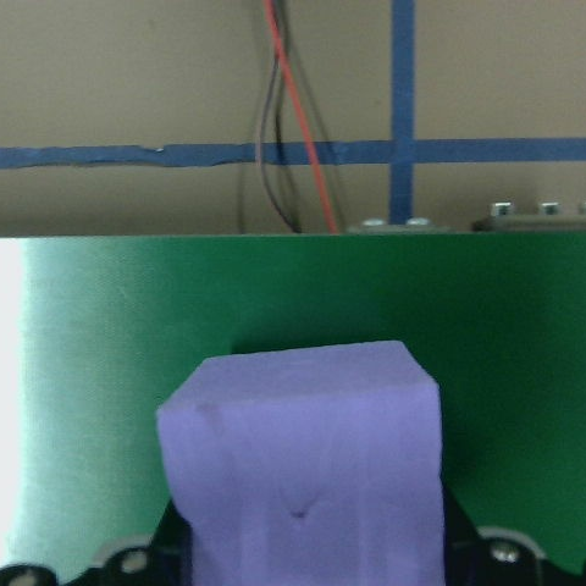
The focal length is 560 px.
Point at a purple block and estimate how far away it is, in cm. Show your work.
Position in the image: (303, 452)
Edge pixels: (167, 472), (440, 462)
Apparent span = sqrt((440 - 167)**2 + (472 - 462)**2) = 273 px
True span ~ 6.2 cm
Distance = focal length * true span / apparent span = 560 * 6.2 / 273 = 12.7 cm
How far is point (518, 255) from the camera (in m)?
0.183
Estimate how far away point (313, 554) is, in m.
0.129
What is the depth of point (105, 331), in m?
0.191
